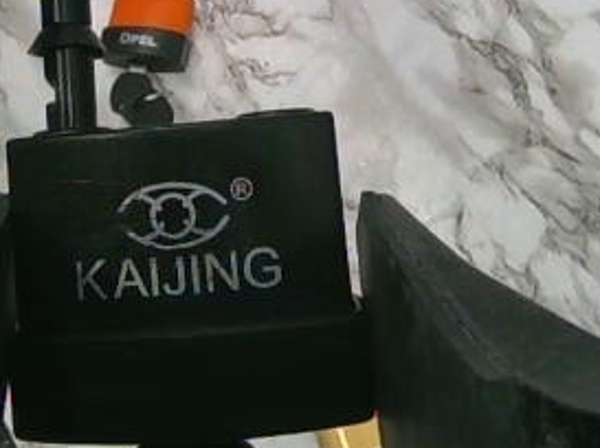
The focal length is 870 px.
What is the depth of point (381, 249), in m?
0.12
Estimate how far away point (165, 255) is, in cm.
12.8
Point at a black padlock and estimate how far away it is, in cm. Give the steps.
Position in the image: (190, 312)
Edge pixels: (166, 129), (196, 441)
Span in the image = √((196 - 166)² + (441 - 129)²) = 313 px
True span ≈ 4.6 cm
Depth = focal length · true span / span in the image = 870 · 4.6 / 313 = 12.8 cm
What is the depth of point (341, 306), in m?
0.13
